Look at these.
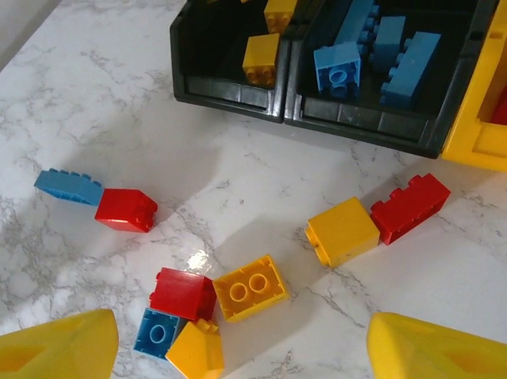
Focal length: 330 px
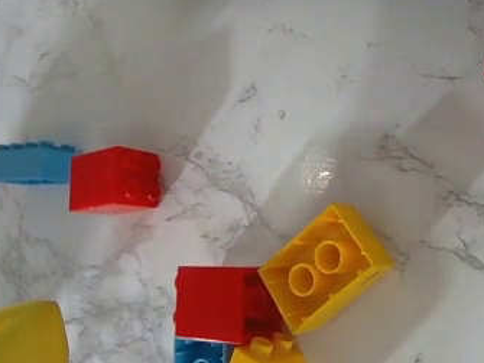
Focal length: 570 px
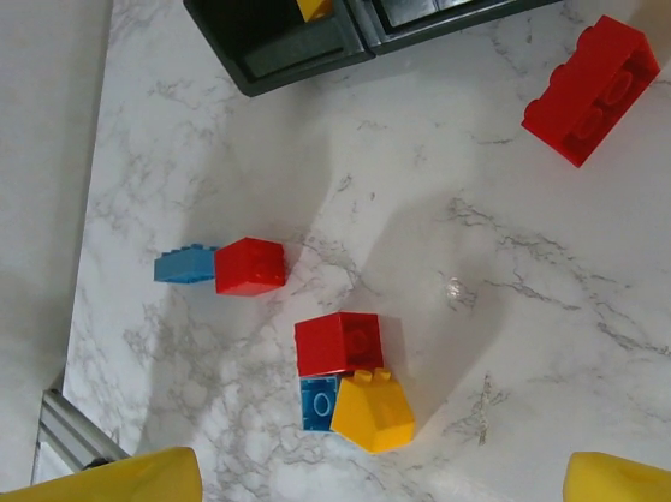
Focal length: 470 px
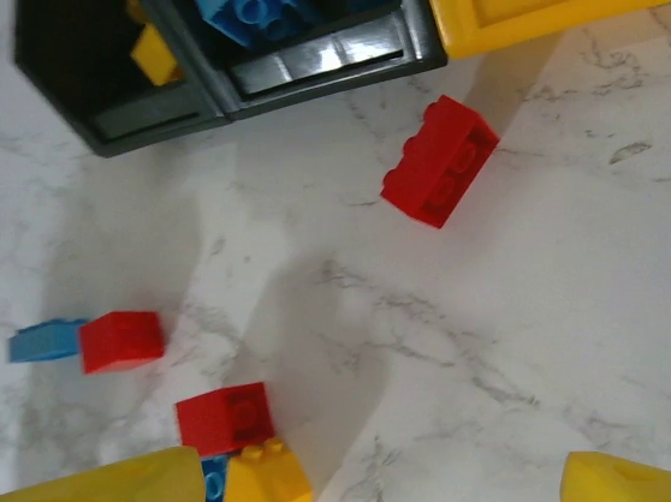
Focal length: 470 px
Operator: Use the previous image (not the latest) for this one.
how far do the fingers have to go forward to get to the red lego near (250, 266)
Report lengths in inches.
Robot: 8.7 in along the approach axis.
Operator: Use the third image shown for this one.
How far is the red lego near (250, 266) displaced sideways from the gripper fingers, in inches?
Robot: It's 3.5 in left.
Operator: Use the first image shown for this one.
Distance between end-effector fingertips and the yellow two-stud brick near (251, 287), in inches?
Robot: Close to 5.7 in.
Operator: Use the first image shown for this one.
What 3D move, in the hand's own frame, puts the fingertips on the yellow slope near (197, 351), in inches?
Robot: It's 1.2 in left, 4.4 in down and 3.5 in forward.
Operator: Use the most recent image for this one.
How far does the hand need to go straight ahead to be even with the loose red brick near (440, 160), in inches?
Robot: About 4.8 in, forward only.
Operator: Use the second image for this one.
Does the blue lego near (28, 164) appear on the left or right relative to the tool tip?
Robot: Hmm, left.
